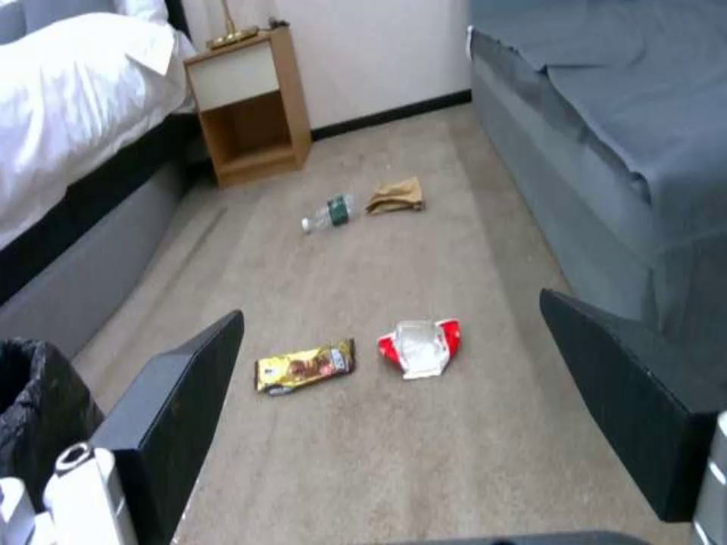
Question: From where this photo was taken, how far away is the spot at (x=461, y=128) in centimetres? Digits only.
Answer: 159.5

Question: Tell me the distance from the viewpoint to the spot at (x=456, y=147). Report lengths in centimetres. Digits only.
Answer: 145.6

Question: Which sits closer to the camera, the spot at (x=316, y=496) or the spot at (x=505, y=355), in this frame?
Answer: spot at (x=316, y=496)

Question: Can you tell how far the spot at (x=231, y=430) is from the camera in centimetres? Digits only.
Answer: 70.0

